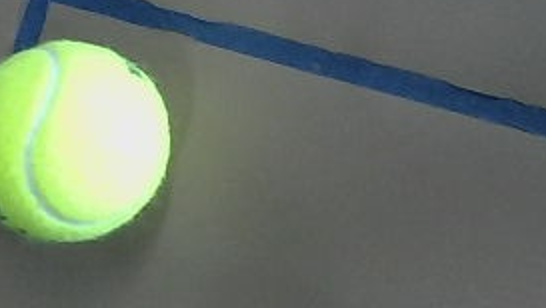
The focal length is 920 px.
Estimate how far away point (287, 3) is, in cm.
34.8
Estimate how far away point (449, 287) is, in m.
0.330
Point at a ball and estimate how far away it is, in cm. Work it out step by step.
Position in the image: (67, 125)
Endpoints: (64, 41), (64, 241)
Size in the image = 241 − 41 = 200 px
Real size ≈ 6.6 cm
Distance from the camera = focal length × real size ÷ size in the image = 920 × 6.6 ÷ 200 = 30.4 cm
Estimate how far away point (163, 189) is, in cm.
34.9
